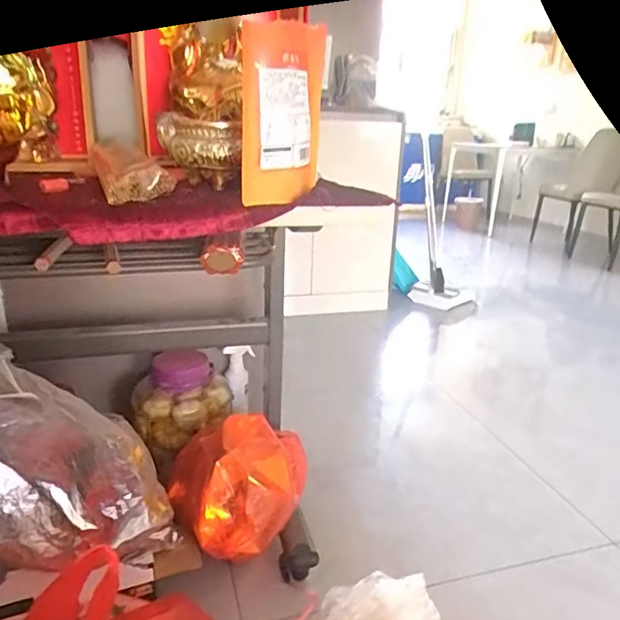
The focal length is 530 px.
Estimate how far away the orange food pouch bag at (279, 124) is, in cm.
66.5
